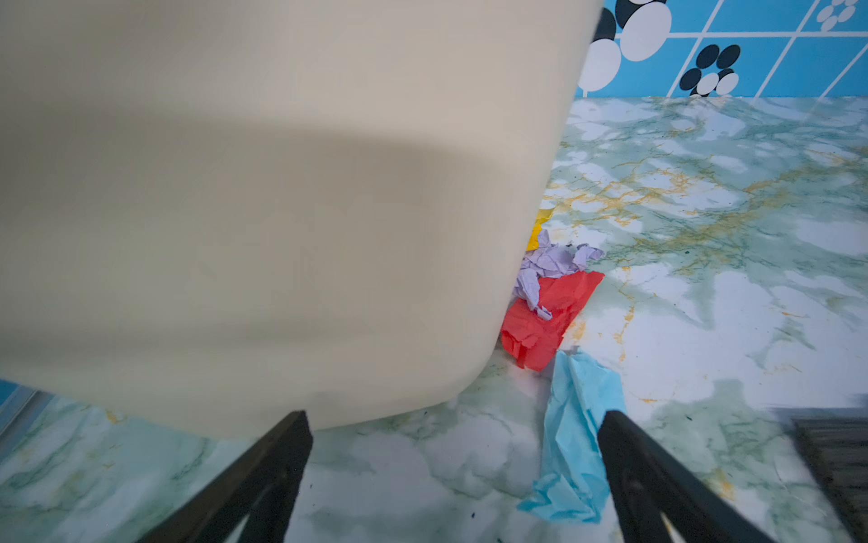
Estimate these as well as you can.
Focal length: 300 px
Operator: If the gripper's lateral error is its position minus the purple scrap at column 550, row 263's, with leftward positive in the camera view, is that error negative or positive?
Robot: positive
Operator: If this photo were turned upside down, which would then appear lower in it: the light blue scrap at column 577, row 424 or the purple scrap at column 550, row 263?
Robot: the purple scrap
